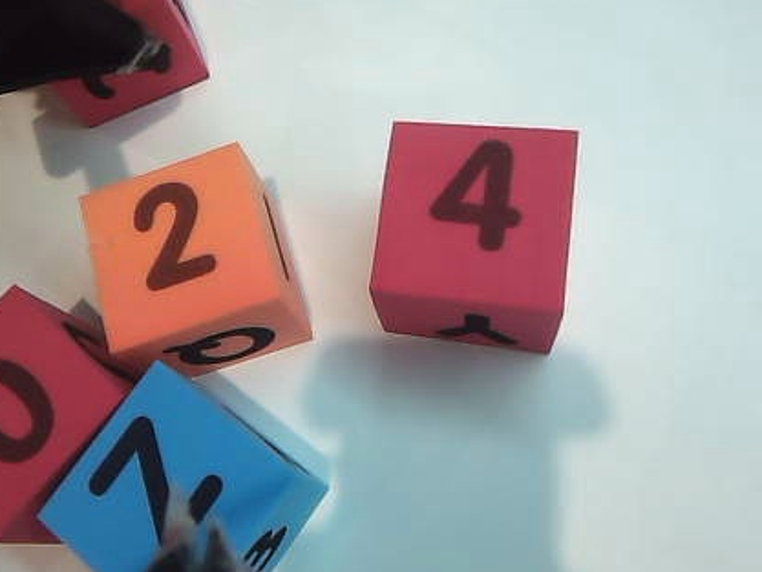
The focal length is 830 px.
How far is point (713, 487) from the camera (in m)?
0.230
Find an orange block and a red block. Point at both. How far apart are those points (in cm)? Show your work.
Orange block: at (194, 273), depth ≈ 23.1 cm
Red block: at (15, 401), depth ≈ 23.1 cm
Gap in the image plane ≈ 6.1 cm
Depth gap = 23.1 − 23.1 = 0.0 cm
Distance = √(gap in the image plane² + depth gap²) = √(6.1² + 0.0²) = 6.1 cm
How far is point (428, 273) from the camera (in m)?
0.218
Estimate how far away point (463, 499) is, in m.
0.242
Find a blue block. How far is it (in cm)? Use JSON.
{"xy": [169, 437], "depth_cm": 21.6}
